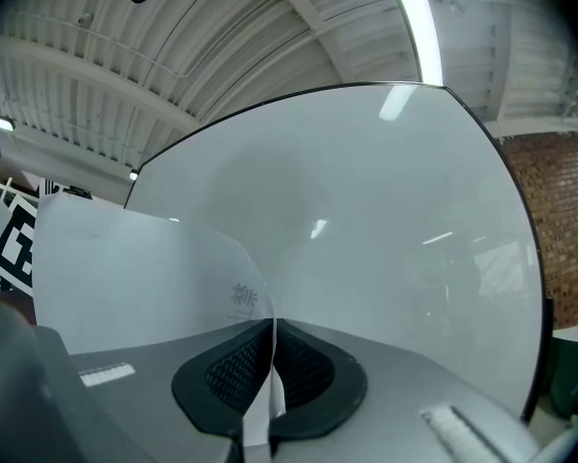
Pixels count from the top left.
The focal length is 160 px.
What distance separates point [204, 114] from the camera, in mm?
1411 mm
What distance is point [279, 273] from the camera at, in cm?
23.5 cm
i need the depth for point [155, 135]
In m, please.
1.524 m
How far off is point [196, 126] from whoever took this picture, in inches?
57.6 in
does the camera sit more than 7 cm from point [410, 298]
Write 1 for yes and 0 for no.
1
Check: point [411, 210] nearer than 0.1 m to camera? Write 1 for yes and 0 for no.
0
